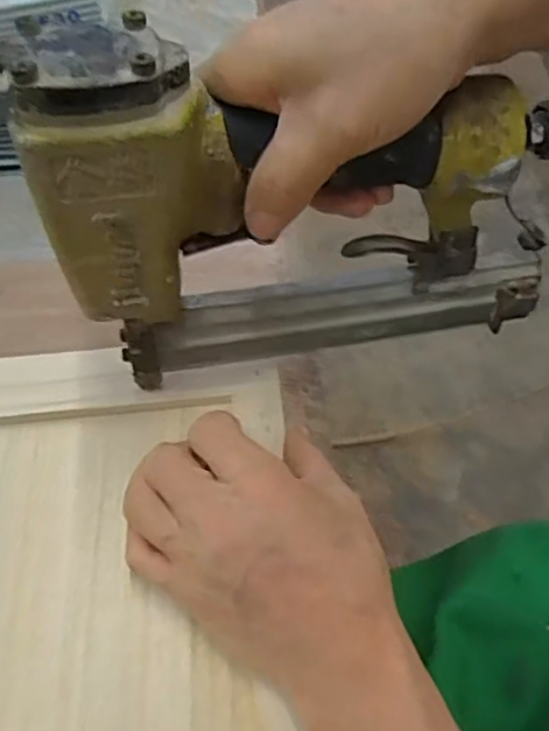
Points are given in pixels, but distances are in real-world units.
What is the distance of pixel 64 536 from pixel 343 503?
13.6 cm

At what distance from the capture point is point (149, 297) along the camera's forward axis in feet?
0.928

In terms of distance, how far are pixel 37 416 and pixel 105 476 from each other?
0.153 feet

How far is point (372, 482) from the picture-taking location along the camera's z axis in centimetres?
103.7

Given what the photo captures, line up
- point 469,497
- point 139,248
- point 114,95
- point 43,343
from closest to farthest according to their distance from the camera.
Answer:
point 114,95
point 139,248
point 43,343
point 469,497

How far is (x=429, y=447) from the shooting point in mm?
1053

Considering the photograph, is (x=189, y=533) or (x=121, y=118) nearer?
(x=121, y=118)

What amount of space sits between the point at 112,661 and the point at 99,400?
0.125 meters

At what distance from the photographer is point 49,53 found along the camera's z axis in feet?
0.748

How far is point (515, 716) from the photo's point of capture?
12.57 inches

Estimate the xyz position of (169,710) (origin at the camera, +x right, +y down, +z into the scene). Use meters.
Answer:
(-0.044, 0.145, 0.293)

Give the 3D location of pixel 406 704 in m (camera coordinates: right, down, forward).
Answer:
(0.047, 0.120, 0.242)

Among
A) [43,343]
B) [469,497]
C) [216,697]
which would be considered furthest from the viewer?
[469,497]

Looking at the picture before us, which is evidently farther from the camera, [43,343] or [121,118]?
[43,343]

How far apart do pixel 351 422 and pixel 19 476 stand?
791 mm

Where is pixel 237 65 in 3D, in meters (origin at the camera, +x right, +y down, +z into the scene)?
(-0.013, -0.104, 0.243)

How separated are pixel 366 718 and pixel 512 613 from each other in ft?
0.406

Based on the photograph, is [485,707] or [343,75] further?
[485,707]

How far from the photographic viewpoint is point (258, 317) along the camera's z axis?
330 millimetres

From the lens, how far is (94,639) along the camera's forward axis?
1.018ft

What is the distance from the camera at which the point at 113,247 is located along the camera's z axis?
0.852 feet

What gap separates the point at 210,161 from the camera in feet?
0.844
